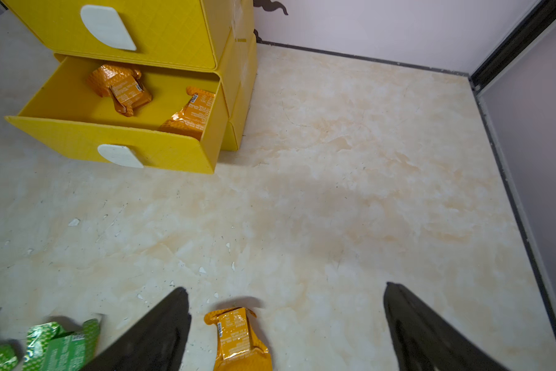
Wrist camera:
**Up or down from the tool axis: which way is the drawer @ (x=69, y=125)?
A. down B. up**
B

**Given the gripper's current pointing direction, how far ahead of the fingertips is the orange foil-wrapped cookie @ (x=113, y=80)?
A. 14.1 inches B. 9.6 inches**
B

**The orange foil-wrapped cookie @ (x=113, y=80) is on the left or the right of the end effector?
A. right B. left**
B

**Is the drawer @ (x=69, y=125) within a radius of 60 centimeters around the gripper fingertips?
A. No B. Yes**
B

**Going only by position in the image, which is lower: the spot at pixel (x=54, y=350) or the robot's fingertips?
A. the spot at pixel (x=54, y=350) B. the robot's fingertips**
A

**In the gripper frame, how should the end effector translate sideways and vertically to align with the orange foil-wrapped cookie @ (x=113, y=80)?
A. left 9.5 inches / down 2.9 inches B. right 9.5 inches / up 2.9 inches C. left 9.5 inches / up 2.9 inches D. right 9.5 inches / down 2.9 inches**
C

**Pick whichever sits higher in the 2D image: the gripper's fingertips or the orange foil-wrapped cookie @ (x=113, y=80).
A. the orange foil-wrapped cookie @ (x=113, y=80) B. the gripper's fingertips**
A

